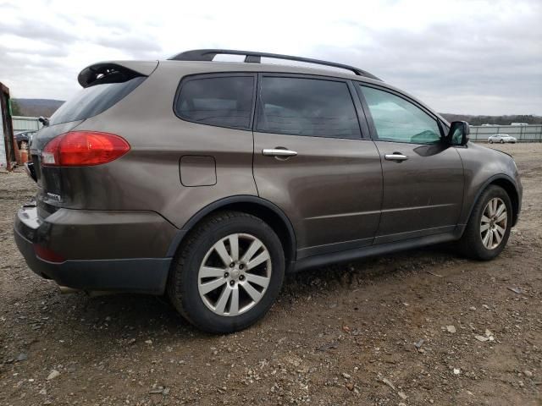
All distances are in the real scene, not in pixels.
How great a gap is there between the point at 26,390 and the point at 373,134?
2.79 m

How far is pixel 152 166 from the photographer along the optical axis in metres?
2.42

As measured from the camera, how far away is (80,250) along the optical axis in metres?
2.33

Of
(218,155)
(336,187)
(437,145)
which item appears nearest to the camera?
(218,155)

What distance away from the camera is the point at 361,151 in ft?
10.8

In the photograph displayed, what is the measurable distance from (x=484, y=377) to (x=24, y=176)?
40.5ft

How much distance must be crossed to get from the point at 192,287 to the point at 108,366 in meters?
0.62

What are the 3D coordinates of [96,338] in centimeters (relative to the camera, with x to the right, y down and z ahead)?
(-109, 85, 276)

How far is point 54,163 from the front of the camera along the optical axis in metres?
2.38

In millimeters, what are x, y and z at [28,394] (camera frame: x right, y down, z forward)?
(-1222, 966, 2223)

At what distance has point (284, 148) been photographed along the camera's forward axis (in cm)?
289

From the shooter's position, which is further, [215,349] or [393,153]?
[393,153]

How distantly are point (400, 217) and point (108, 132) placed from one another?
233 centimetres

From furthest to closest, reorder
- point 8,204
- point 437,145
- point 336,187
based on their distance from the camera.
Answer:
point 8,204 > point 437,145 > point 336,187

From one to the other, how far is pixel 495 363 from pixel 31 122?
1252 inches

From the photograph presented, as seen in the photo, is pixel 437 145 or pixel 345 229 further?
pixel 437 145

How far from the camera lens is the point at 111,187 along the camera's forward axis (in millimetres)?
2336

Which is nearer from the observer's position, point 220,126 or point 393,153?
point 220,126

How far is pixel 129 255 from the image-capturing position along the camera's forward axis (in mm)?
2410

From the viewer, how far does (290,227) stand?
294 centimetres

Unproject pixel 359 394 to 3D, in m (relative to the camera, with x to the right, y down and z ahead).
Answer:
(0.45, 0.97, 2.24)

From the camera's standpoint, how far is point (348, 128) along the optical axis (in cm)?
332

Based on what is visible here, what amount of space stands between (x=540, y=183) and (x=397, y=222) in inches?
335
